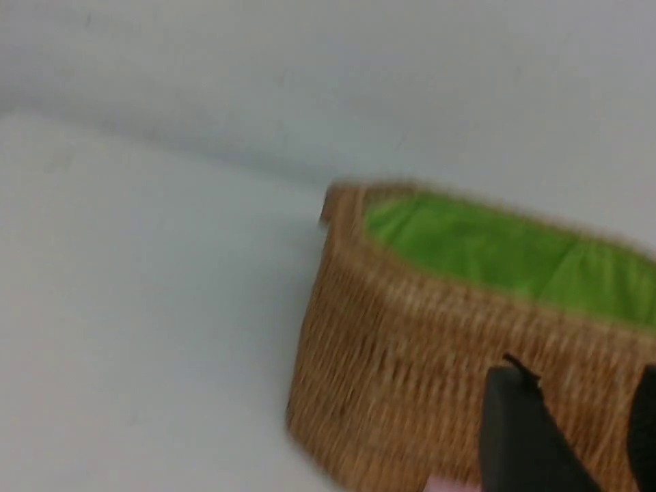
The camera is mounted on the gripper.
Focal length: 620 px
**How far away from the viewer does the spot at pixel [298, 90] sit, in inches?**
That's 28.1 in.

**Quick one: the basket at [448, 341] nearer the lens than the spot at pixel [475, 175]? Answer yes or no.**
yes

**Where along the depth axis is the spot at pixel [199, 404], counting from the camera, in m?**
0.406 m or so.

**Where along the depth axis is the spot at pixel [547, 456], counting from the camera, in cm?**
8.1 cm from the camera.

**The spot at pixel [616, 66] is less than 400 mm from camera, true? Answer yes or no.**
no

